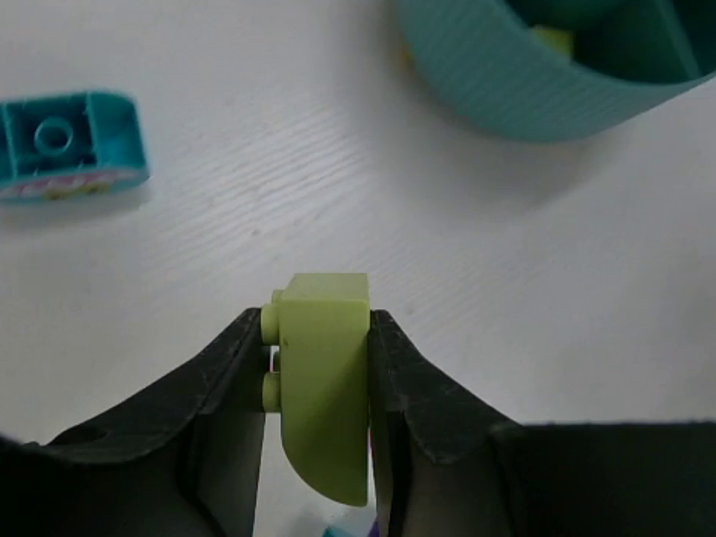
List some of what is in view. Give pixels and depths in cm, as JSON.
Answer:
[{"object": "teal bowl", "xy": [531, 84], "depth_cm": 23.4}, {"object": "yellow-green brick", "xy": [325, 393], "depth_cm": 13.1}]

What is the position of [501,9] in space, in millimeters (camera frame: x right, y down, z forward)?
(51, -93, 212)

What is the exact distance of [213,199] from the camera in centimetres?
27.0

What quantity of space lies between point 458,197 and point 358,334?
18.6cm

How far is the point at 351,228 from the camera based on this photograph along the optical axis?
11.22 inches

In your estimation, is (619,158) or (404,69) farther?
(619,158)

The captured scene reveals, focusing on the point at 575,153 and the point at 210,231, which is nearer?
the point at 210,231

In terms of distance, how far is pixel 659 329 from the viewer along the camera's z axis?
0.323 metres

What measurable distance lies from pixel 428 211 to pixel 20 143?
18.1 cm

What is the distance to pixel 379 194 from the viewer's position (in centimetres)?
29.1

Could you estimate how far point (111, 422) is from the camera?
0.079 metres

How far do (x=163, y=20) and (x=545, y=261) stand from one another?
0.223m

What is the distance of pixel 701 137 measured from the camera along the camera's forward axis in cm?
34.6

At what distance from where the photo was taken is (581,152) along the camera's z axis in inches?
12.74

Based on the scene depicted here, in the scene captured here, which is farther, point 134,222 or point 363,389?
point 134,222

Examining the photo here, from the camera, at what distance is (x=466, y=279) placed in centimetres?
29.7

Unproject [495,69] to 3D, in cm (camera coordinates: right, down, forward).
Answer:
(5.5, -8.0, 23.9)

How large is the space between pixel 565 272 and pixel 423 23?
145 millimetres
